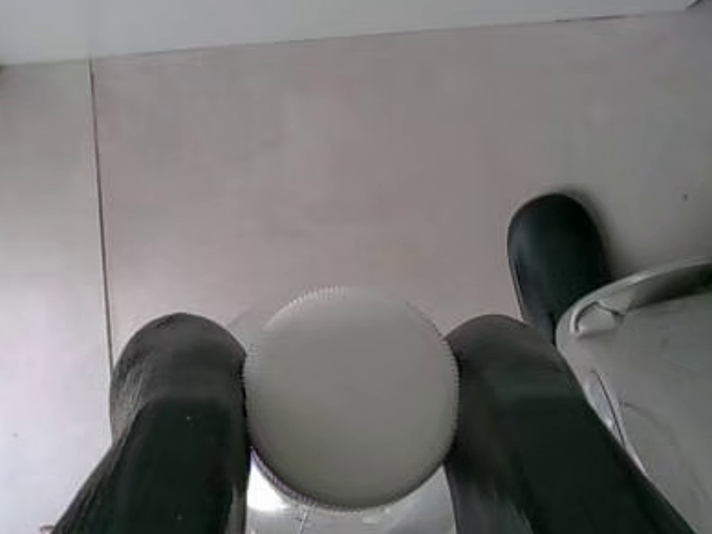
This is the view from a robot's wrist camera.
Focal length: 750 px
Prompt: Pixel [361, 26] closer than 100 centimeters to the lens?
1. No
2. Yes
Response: 2

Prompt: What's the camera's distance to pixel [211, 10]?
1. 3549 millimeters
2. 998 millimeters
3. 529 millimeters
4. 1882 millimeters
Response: 3

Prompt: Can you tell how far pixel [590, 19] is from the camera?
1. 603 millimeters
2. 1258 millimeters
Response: 1

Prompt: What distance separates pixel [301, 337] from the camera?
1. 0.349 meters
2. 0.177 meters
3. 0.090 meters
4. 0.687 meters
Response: 3

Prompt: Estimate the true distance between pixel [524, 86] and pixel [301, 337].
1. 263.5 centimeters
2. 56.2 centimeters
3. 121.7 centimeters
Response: 2

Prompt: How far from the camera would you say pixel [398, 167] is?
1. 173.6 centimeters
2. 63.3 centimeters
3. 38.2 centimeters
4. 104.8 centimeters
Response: 2

